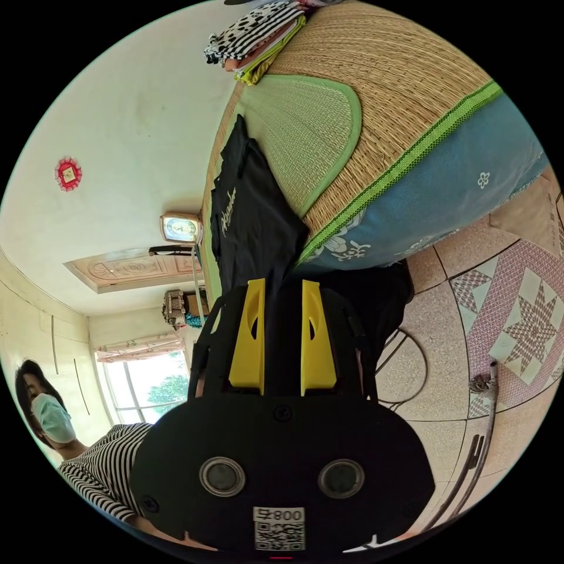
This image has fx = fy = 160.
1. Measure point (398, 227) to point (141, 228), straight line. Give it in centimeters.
They're about 166.6 cm apart.
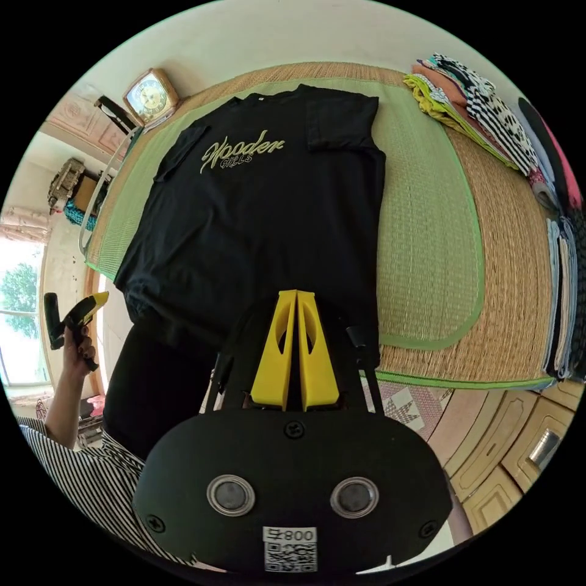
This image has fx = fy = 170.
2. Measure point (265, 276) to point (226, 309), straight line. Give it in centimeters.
They're about 7.4 cm apart.
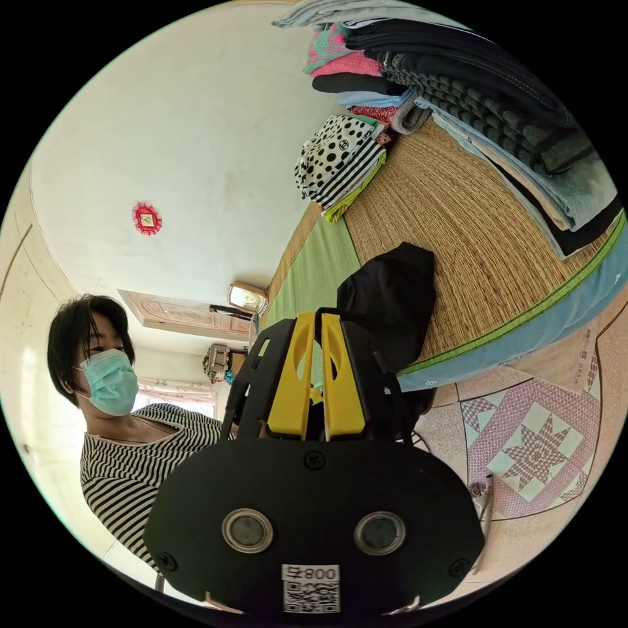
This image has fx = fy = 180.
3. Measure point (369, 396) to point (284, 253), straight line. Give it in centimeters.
They're about 125.8 cm apart.
